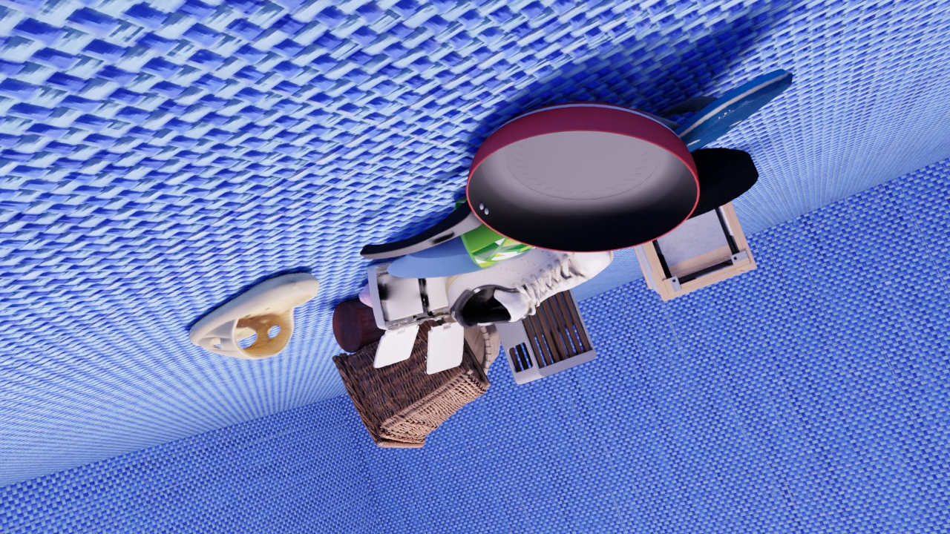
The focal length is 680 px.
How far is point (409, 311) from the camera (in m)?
0.955
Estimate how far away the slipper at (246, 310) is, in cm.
90.5
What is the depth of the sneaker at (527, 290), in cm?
91.7
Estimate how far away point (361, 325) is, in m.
1.106
